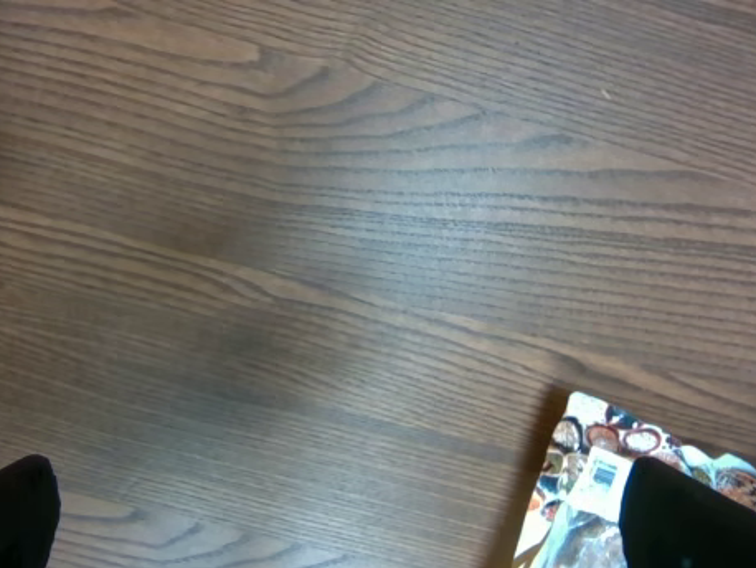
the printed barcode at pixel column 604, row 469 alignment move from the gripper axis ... 17.3 centimetres to the right, 17.2 centimetres down
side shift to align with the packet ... 15.4 centimetres to the right
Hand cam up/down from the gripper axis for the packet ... down
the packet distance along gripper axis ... 16.5 centimetres
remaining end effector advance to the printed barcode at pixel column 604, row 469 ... 18.4 centimetres
